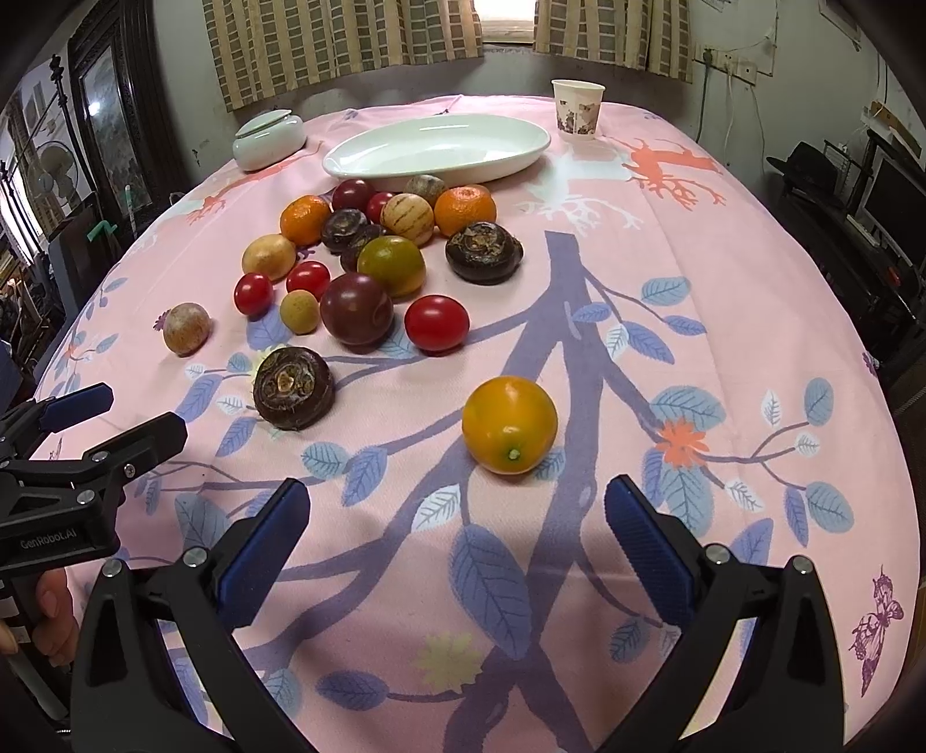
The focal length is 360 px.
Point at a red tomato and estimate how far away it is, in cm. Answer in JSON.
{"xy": [435, 320], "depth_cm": 17.5}
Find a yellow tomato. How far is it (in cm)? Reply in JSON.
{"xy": [509, 416], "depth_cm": 12.4}
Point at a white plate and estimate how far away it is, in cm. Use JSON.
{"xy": [464, 150], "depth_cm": 36.4}
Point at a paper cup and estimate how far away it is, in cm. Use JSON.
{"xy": [577, 98], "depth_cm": 33.1}
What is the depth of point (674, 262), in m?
0.216
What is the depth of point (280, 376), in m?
0.161
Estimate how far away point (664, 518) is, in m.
0.078
